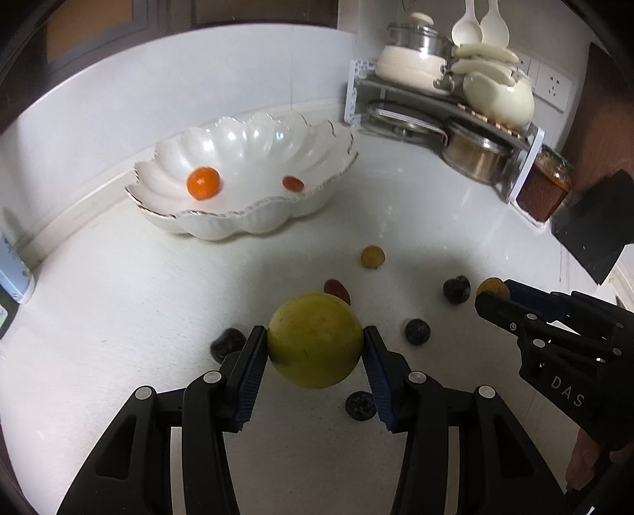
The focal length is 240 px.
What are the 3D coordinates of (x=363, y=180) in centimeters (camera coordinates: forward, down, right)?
(33.9, -13.0, 7.3)

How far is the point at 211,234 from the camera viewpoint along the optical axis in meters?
0.208

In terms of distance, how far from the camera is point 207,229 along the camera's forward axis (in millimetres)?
195

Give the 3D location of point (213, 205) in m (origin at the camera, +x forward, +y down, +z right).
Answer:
(0.279, -0.080, -0.126)

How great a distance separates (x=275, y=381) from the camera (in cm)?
16.4

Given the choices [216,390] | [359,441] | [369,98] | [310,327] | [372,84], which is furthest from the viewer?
[369,98]

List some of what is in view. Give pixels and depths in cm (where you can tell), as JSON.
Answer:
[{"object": "large yellow-green fruit", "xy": [315, 341], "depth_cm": 9.5}, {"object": "white scalloped bowl", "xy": [254, 221], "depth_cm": 20.1}, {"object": "small yellow fruit", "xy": [373, 257], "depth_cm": 22.3}, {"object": "kettle", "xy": [499, 100]}, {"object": "small red fruit", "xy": [293, 182], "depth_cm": 29.0}]

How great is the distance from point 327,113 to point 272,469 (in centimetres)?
62.7

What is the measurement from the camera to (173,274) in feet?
0.723

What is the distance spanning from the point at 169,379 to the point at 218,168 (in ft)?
1.006

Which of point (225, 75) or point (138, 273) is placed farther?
point (225, 75)

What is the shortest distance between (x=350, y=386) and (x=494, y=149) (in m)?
0.454

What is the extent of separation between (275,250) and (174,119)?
308mm

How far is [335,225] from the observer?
27.2 cm

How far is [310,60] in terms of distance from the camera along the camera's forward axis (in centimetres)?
37.1

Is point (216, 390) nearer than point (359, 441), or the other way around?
point (216, 390)

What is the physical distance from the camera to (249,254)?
24.0 centimetres

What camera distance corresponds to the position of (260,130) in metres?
0.350
